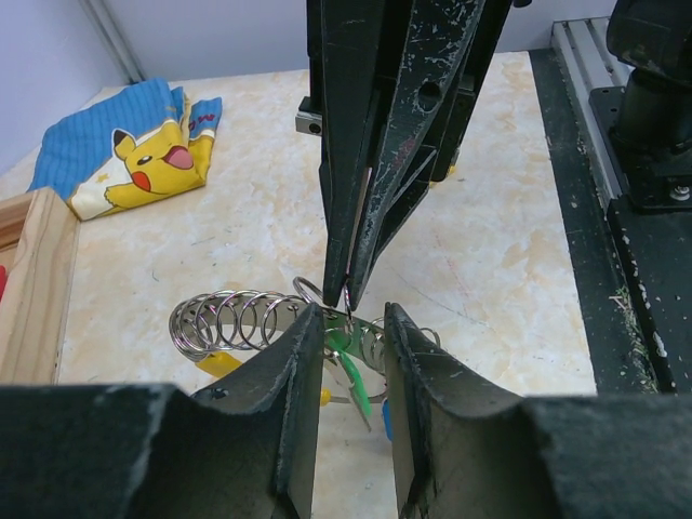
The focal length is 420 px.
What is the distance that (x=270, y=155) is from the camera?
0.500 metres

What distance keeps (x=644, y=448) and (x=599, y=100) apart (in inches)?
20.41

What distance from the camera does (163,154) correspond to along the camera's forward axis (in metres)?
0.477

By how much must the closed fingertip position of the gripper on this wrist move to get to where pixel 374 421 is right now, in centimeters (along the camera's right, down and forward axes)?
(1.4, 8.3, 11.9)

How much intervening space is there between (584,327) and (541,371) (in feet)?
0.157

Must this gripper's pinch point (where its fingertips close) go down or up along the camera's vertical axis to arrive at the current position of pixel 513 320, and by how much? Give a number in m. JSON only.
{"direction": "down", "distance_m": 0.024}

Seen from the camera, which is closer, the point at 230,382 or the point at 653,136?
the point at 230,382

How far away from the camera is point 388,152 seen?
144 mm

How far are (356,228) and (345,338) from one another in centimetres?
4.6

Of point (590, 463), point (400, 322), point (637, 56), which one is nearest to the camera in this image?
point (590, 463)

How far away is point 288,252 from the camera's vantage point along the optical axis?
0.385 metres

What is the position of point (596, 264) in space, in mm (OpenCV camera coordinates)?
(199, 3, 340)

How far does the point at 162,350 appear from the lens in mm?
334

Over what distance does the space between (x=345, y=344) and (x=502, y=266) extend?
0.672ft

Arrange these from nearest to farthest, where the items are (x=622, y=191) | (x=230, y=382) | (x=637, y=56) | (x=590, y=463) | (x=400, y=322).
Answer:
(x=590, y=463), (x=230, y=382), (x=400, y=322), (x=637, y=56), (x=622, y=191)

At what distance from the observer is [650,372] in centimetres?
27.6

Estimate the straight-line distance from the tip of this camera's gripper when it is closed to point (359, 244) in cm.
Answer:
2.5

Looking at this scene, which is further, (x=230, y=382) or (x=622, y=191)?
(x=622, y=191)

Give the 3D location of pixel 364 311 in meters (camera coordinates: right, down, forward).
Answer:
(0.010, 0.040, 0.327)

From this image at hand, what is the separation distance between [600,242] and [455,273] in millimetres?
131

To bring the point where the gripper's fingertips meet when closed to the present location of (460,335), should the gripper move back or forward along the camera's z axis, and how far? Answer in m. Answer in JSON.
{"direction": "forward", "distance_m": 0.150}

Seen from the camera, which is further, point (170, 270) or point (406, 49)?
point (170, 270)

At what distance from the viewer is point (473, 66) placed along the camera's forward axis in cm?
16.8

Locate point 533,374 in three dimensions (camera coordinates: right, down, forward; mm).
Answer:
(118, 74, 272)

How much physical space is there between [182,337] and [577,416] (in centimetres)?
16.0

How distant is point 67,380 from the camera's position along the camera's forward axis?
329 millimetres

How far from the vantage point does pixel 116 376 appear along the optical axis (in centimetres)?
32.7
